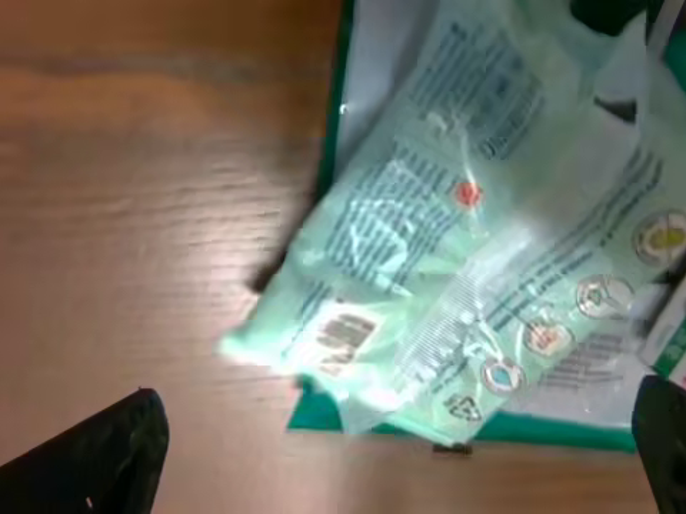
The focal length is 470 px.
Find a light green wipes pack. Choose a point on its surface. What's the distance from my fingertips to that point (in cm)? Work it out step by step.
Where the fingertips would meet: pixel (389, 425), depth ≈ 9.5 cm
Light green wipes pack: pixel (513, 206), depth ≈ 10.4 cm
Forward = object depth - fingertip depth = 10.4 - 9.5 = 0.9 cm
Right of the fingertips ≈ 2.8 cm
Down from the fingertips ≈ -4.6 cm
Total distance = √(forward² + right² + down²) = √(0.9² + 2.8² + (-4.6)²) = 5.5 cm
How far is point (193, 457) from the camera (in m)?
0.189
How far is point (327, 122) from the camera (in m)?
0.131
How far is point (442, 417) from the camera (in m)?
0.144
